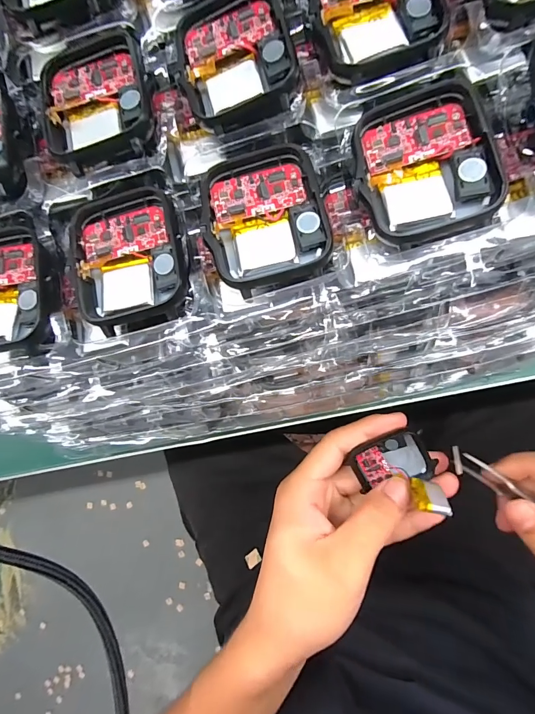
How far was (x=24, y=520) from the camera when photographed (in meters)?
0.94

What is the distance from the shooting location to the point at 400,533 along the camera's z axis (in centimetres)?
22.4

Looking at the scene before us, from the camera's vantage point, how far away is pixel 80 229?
12.9cm

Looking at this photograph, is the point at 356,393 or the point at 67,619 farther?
the point at 67,619

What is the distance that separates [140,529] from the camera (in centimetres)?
94.4

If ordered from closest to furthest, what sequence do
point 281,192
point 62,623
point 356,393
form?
point 281,192, point 356,393, point 62,623

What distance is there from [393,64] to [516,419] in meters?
0.48

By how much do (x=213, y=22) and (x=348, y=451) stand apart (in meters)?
0.20

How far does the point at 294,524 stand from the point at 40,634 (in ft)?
3.54

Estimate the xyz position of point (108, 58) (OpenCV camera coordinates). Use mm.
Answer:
(-56, -105, 133)

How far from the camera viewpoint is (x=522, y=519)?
0.20m

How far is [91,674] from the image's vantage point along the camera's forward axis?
2.942 feet

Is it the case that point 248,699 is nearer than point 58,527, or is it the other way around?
point 248,699

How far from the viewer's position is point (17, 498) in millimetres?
955

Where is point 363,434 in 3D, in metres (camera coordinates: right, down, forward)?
(0.058, 0.047, 0.217)

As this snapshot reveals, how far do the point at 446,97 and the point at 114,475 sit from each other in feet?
3.35

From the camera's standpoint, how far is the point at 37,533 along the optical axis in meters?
0.93

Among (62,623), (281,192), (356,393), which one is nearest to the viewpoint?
(281,192)

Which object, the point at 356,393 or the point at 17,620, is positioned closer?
the point at 356,393

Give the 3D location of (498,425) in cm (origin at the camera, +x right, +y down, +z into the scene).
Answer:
(29.9, 9.0, 46.9)

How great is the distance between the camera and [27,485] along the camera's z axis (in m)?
0.95

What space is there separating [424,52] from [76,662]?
4.163ft

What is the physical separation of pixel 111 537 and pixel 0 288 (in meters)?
0.99
